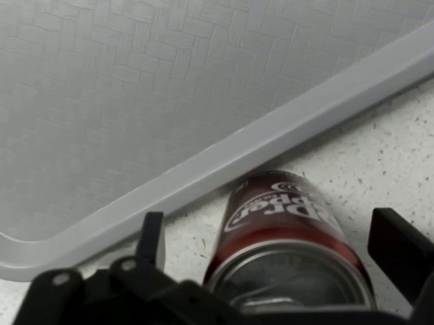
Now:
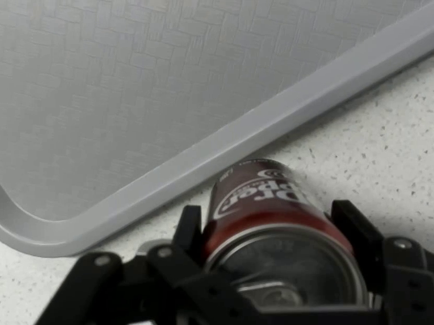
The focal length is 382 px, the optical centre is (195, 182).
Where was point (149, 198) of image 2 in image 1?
[129, 220]
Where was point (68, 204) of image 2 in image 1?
[43, 224]
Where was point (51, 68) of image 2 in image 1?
[27, 79]
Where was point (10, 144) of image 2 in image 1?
out of view
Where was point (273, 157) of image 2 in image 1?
hidden
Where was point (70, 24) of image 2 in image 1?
[49, 33]
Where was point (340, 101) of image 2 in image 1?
[336, 123]
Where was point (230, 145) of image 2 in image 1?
[217, 167]
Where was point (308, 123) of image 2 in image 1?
[301, 145]
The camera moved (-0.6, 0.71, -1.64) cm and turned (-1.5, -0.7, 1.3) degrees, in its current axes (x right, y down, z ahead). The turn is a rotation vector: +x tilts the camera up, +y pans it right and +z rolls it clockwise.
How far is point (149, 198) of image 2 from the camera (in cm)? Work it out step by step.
In image 1: (129, 220)
Lens distortion: small
Corrected for the turn = (129, 220) rotated by (1.5, 0.7, -1.3) degrees = (135, 211)
Parallax in x = 135 - 149 = -14 px
Pixels from centre = 135 - 195 = -60 px
Depth = (focal length · move right - pixels from centre · move ahead) / parallax = (382 · (-0.6) - (-60) · (-1.64)) / (-14) = (-229.2 - 98.4) / (-14) = -327.6 / (-14) = 23.4 cm
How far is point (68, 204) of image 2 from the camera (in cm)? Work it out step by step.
In image 1: (43, 224)
Lens distortion: small
Corrected for the turn = (43, 224) rotated by (1.5, 0.7, -1.3) degrees = (50, 217)
Parallax in x = 50 - 68 = -18 px
Pixels from centre = 50 - 195 = -145 px
Depth = (focal length · move right - pixels from centre · move ahead) / parallax = (382 · (-0.6) - (-145) · (-1.64)) / (-18) = (-229.2 - 237.8) / (-18) = -467 / (-18) = 25.9 cm
